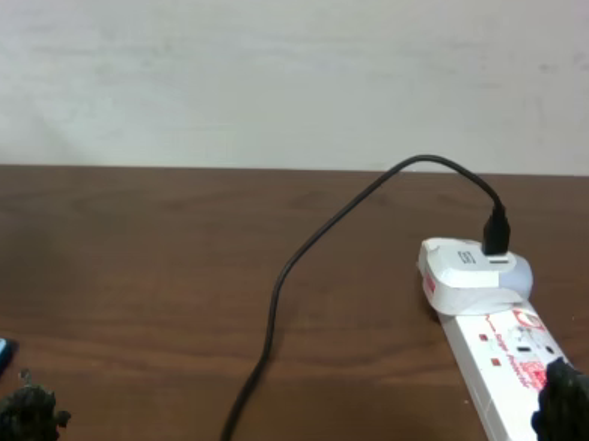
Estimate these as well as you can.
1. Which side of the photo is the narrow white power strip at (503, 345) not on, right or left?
Left.
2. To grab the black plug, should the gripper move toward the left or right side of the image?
Right.
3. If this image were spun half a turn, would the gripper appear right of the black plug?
Yes.
